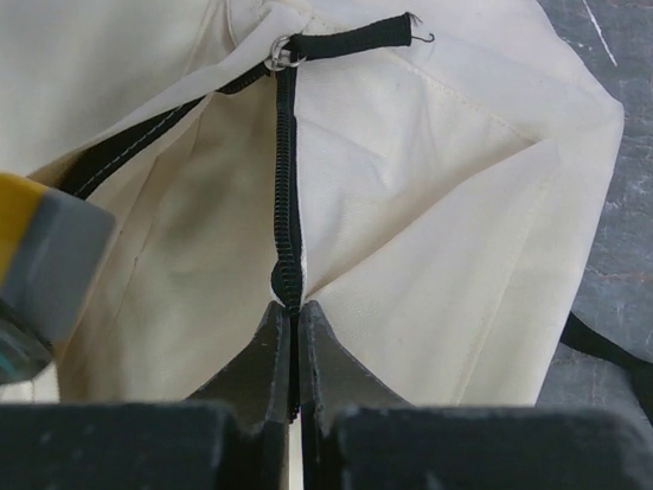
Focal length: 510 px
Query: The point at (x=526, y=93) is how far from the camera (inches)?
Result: Approximately 9.8 in.
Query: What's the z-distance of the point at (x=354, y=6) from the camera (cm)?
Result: Approximately 22.8 cm.
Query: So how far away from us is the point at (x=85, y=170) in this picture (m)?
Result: Approximately 0.194 m.
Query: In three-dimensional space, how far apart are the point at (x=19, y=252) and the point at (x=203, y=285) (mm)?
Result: Approximately 92 mm.
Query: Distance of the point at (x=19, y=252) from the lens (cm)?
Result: Approximately 14.1 cm.
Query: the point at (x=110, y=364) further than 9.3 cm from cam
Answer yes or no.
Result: Yes.
